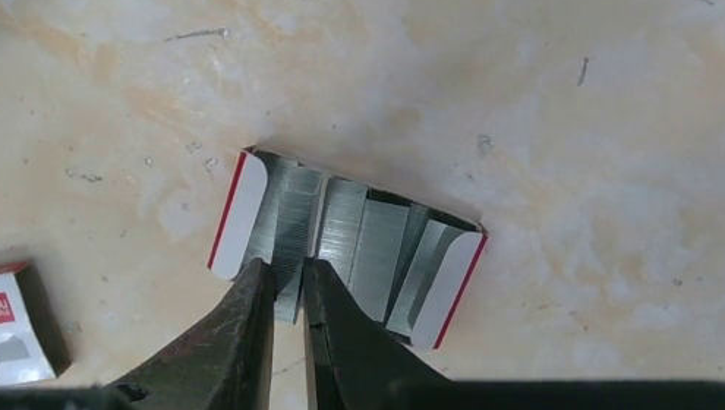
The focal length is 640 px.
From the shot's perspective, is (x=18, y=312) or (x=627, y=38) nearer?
(x=627, y=38)

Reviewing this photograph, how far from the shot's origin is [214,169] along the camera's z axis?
0.184m

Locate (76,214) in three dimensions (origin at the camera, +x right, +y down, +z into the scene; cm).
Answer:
(-8.9, 0.3, 19.1)

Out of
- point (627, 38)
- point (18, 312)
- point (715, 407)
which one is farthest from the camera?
point (18, 312)

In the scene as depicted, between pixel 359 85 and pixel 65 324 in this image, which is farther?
pixel 65 324

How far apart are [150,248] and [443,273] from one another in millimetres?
90

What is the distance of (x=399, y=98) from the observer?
0.174 m

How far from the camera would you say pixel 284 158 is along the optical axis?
17.9 centimetres

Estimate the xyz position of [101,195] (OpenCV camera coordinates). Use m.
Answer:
(-0.080, -0.003, 0.188)

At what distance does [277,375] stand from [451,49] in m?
0.115

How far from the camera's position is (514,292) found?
19.1 cm

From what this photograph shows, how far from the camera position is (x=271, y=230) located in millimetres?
182

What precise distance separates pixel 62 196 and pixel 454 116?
121mm

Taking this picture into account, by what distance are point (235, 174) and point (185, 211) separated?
0.074 ft

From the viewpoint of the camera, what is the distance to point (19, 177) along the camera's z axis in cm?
18.8

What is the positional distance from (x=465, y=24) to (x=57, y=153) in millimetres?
125

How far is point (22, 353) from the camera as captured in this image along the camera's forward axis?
19.4 cm

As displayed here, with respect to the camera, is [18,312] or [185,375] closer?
[185,375]

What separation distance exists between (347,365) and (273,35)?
4.40 inches

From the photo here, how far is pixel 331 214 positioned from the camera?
0.597 feet

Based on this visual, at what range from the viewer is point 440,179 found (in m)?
0.181

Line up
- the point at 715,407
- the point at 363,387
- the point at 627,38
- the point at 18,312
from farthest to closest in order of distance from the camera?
the point at 18,312
the point at 627,38
the point at 363,387
the point at 715,407

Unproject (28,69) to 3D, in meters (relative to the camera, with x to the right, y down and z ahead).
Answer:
(-0.099, -0.040, 0.177)
